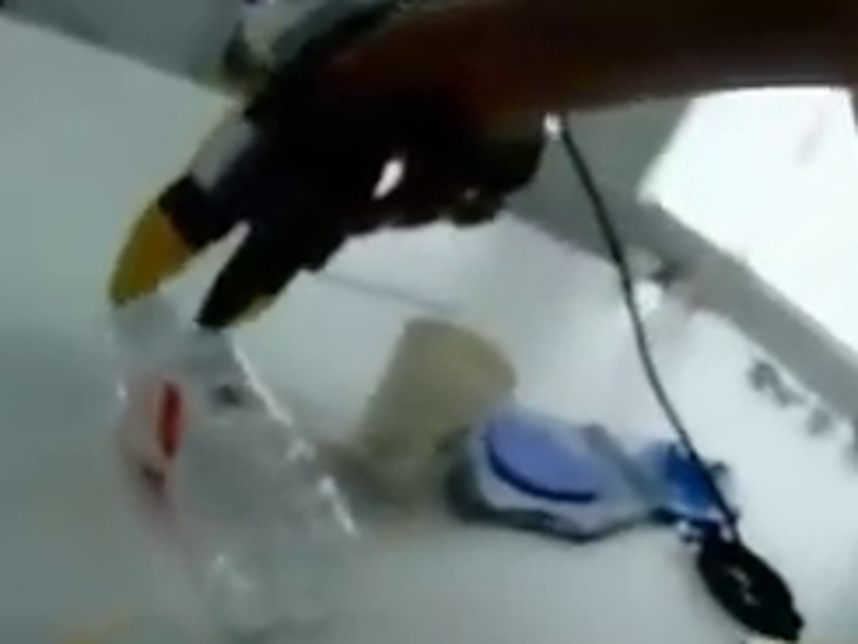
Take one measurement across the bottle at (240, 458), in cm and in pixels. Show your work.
Real size ≈ 6.0 cm
Edges: (162, 496), (298, 431)
Apparent size = √((298 − 162)² + (496 − 431)²) = 151 px
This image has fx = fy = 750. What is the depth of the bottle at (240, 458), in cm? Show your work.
Distance = focal length × real size / apparent size = 750 × 6.0 / 151 = 29.8 cm
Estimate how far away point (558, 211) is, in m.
3.286
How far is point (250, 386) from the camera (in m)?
0.296
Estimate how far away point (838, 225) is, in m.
2.333
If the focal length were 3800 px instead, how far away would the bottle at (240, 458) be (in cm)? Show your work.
Distance = focal length × real size / apparent size = 3800 × 6.0 / 151 = 151.0 cm
